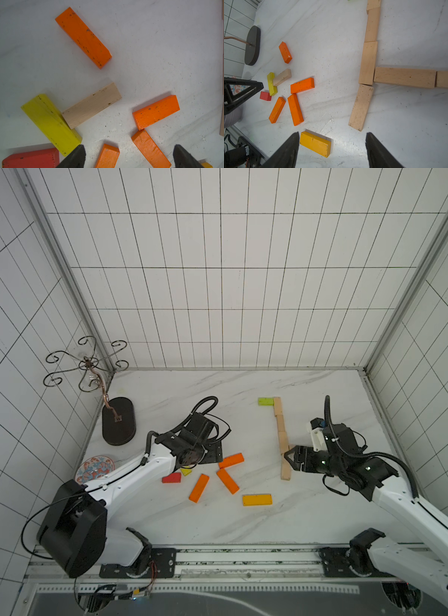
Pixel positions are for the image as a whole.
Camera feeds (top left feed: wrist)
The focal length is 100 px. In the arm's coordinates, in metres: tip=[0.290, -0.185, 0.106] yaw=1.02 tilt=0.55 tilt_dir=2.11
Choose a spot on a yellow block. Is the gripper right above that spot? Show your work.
Yellow block: pixel (50, 122)
Spot straight below the gripper: (113, 122)
Gap right in the image ≈ -0.091 m
Gap up in the image ≈ 0.010 m
Image right, in the arm's axes = (cos(yaw), sin(yaw)) = (cos(1.02), sin(1.02)) = (0.523, 0.852)
Image up, in the arm's axes = (-sin(yaw), cos(yaw)) = (-0.852, 0.523)
Move = gap right · image right + gap up · image up = -0.091 · (0.523, 0.852) + 0.010 · (-0.852, 0.523) = (-0.056, -0.072) m
Target = tip + move = (0.290, -0.185) + (-0.056, -0.072) = (0.234, -0.257) m
Length of the move = √((-0.056)² + (-0.072)²) = 0.091 m
Lined up (within 0.02 m)? 0.091 ≥ 0.02, so no
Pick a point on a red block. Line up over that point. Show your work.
Red block: pixel (29, 163)
Spot straight below the gripper: (113, 122)
Gap right in the image ≈ -0.116 m
Gap up in the image ≈ -0.041 m
Image right, in the arm's axes = (cos(yaw), sin(yaw)) = (cos(1.02), sin(1.02)) = (0.523, 0.852)
Image up, in the arm's axes = (-sin(yaw), cos(yaw)) = (-0.852, 0.523)
Move = gap right · image right + gap up · image up = -0.116 · (0.523, 0.852) + (-0.041) · (-0.852, 0.523) = (-0.026, -0.120) m
Target = tip + move = (0.290, -0.185) + (-0.026, -0.120) = (0.264, -0.305) m
Length of the move = √((-0.026)² + (-0.120)²) = 0.123 m
Lined up already (within 0.02 m)? 0.123 ≥ 0.02, so no
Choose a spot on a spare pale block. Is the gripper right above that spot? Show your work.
Spare pale block: pixel (92, 105)
Spot straight below the gripper: (113, 122)
Gap right in the image ≈ -0.035 m
Gap up in the image ≈ 0.032 m
Image right, in the arm's axes = (cos(yaw), sin(yaw)) = (cos(1.02), sin(1.02)) = (0.523, 0.852)
Image up, in the arm's axes = (-sin(yaw), cos(yaw)) = (-0.852, 0.523)
Move = gap right · image right + gap up · image up = -0.035 · (0.523, 0.852) + 0.032 · (-0.852, 0.523) = (-0.046, -0.013) m
Target = tip + move = (0.290, -0.185) + (-0.046, -0.013) = (0.244, -0.198) m
Length of the move = √((-0.046)² + (-0.013)²) = 0.048 m
Lined up (within 0.02 m)? 0.048 ≥ 0.02, so no
